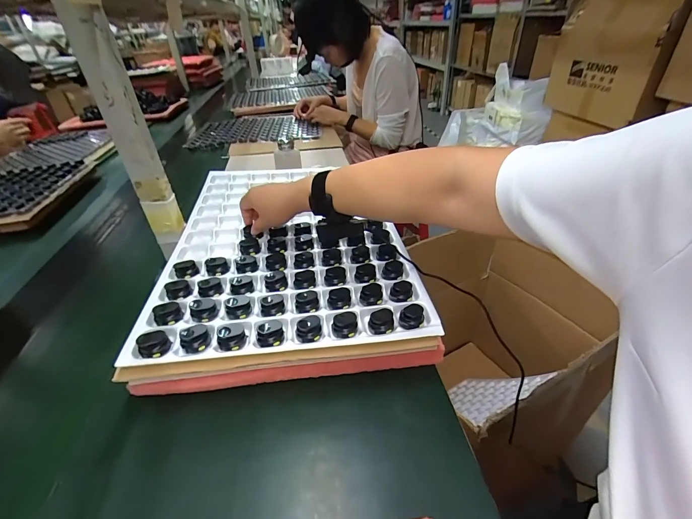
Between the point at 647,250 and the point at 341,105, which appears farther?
the point at 341,105

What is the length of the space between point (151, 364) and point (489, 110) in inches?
89.83

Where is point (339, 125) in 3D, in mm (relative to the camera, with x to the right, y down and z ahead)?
(-27, -532, 1319)

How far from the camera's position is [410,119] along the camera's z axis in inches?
48.96

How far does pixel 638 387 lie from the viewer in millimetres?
216

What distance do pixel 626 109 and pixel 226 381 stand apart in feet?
5.92

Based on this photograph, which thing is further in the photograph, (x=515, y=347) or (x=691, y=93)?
(x=691, y=93)

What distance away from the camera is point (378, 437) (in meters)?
0.36

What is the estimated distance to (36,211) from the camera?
0.74 m

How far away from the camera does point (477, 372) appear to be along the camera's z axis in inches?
46.76

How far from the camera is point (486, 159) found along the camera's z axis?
1.077 ft

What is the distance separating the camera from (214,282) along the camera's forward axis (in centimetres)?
43.9

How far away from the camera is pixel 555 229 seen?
25.5cm

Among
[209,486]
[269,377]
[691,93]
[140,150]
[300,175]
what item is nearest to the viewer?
[209,486]

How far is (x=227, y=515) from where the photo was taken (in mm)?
297

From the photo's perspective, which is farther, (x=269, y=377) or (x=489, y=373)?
(x=489, y=373)

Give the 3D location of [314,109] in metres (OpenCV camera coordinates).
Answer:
(-0.125, -0.587, 1.300)

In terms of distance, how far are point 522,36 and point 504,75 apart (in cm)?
78.9

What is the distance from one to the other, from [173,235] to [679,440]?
631 millimetres

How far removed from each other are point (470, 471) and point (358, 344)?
164 mm

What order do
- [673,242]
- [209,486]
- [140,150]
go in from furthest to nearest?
[140,150] > [209,486] > [673,242]

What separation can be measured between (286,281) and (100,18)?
1.286 feet

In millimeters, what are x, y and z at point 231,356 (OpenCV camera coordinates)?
(-124, 105, 359)
